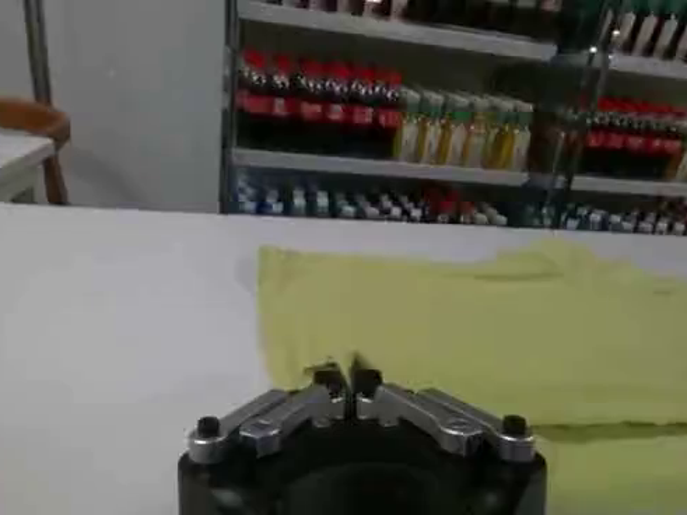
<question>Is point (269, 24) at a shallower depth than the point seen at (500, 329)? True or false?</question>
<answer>false</answer>
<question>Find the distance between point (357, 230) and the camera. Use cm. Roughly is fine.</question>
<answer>57</answer>
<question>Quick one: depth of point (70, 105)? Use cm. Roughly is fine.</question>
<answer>160</answer>
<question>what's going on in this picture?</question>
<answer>a robot gripper is held over a white table with a yellow piece of fabric on it, and there are shelves full of bottled drinks in the background.</answer>
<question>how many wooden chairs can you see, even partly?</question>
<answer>just one</answer>
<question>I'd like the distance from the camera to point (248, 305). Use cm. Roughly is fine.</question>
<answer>37</answer>
